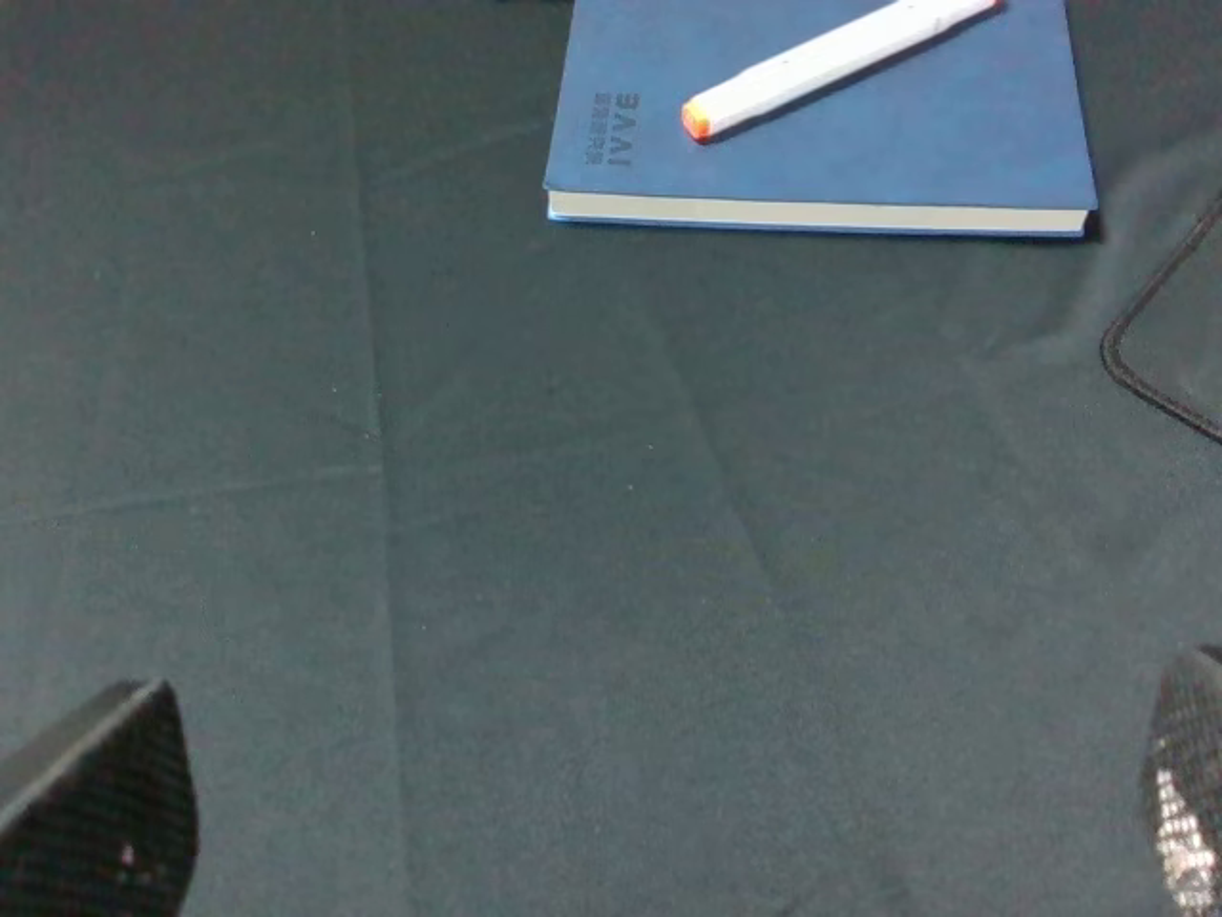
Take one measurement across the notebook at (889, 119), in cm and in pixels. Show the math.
True span: about 20.6 cm
Endpoints: (556, 119), (1083, 119)
Apparent span = 1083 - 556 = 527 px
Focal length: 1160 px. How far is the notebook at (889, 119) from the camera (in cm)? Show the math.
Depth = focal length * true span / apparent span = 1160 * 20.6 / 527 = 45.3 cm
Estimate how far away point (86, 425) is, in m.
0.423
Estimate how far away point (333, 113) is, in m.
0.530
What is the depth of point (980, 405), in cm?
39.2
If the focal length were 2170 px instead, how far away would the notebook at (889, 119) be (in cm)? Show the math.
Depth = focal length * true span / apparent span = 2170 * 20.6 / 527 = 84.8 cm
